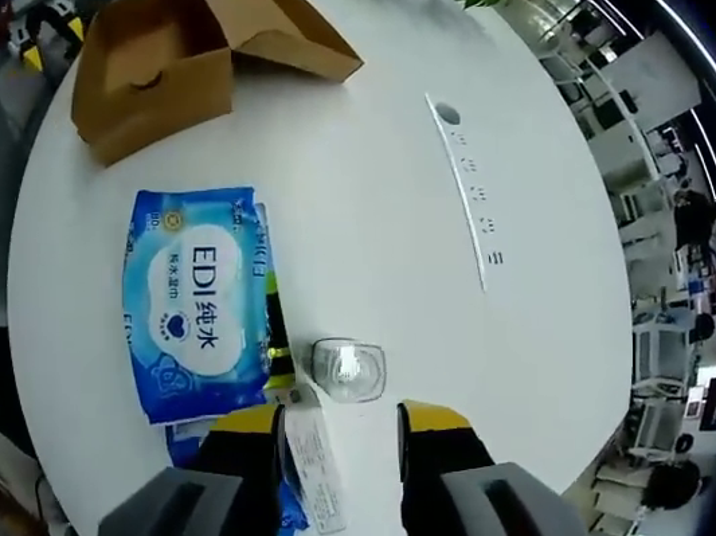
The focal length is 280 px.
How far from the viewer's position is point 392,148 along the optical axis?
301 mm

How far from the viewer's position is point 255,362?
7.27 inches

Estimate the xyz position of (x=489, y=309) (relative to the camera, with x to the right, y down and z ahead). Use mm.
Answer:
(153, 46, 301)

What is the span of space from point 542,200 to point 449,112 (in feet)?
0.666

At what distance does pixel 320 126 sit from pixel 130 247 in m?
0.222

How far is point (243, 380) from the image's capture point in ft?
0.586

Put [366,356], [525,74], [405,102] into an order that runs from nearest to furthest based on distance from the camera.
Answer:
[366,356], [405,102], [525,74]

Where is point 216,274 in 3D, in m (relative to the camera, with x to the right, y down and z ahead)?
(-0.101, 0.004, 0.186)

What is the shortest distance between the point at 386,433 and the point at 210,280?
0.686 ft

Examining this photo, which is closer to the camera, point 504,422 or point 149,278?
point 149,278

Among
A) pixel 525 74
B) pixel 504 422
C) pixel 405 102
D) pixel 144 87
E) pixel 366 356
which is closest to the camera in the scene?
pixel 366 356

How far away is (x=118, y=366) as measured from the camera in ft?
0.567

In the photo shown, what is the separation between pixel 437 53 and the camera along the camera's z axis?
389 mm

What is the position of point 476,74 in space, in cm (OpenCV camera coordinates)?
(22.9, -36.7, 41.0)

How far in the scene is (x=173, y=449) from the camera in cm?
14.5

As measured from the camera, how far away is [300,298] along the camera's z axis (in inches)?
9.39

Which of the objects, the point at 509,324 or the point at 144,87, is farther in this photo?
the point at 509,324

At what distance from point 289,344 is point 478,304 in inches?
8.17

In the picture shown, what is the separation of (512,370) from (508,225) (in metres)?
0.187

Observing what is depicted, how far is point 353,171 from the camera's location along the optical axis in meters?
0.279

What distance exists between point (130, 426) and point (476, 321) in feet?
1.213

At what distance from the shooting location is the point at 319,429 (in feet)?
0.537

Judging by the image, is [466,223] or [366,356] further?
[466,223]
